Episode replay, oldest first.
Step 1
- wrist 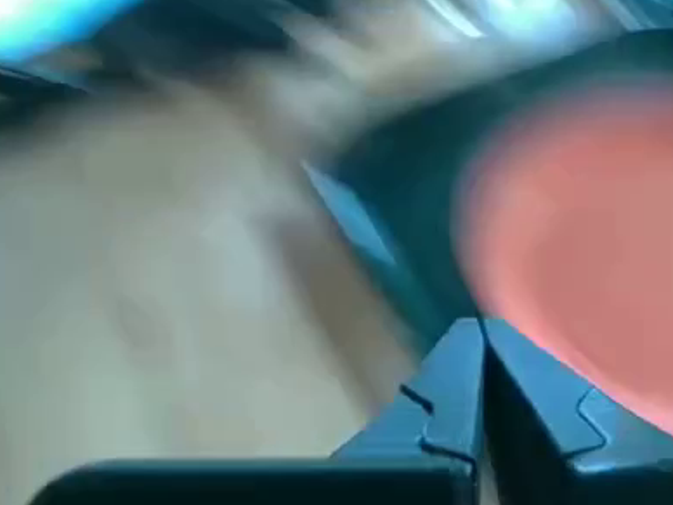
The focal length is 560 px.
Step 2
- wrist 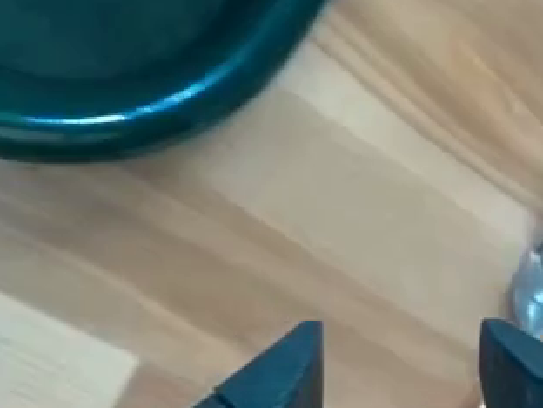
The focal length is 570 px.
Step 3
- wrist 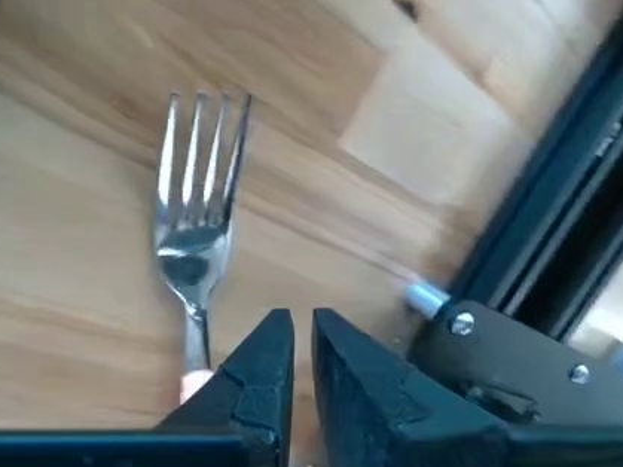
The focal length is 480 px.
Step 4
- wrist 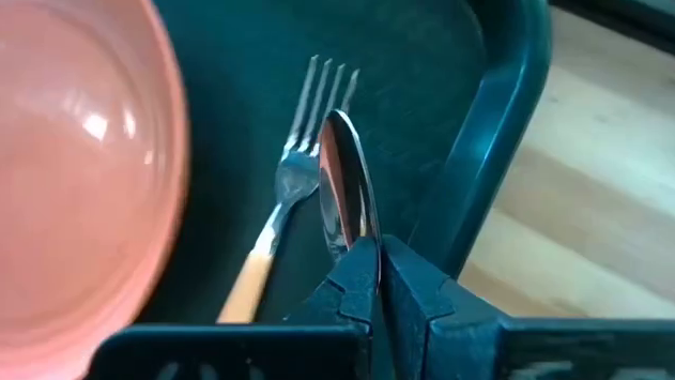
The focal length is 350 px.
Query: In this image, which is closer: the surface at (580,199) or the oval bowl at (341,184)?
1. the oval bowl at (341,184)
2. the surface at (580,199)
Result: 1
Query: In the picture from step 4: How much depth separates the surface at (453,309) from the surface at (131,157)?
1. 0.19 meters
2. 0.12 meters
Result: 2
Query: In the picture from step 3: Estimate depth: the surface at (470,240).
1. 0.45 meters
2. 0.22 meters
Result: 2
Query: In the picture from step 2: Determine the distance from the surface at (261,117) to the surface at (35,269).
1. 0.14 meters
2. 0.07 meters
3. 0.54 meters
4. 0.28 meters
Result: 2
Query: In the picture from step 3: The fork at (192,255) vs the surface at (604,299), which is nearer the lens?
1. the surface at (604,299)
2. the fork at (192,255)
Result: 2
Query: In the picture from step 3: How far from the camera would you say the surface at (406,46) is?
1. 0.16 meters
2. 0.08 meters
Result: 1
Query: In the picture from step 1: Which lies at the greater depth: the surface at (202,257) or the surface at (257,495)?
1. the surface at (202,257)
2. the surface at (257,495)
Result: 1
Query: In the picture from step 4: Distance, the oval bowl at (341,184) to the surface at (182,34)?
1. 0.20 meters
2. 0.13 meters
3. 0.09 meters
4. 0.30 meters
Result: 2
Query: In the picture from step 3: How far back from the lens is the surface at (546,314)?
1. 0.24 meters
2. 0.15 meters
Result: 1
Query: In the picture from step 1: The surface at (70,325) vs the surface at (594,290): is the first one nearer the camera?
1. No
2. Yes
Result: 1
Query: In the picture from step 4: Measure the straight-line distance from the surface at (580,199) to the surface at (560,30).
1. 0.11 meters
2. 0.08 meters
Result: 2
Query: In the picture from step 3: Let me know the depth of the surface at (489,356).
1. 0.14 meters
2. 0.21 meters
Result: 2
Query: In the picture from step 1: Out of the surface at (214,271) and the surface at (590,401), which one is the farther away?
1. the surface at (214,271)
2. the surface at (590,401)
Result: 1
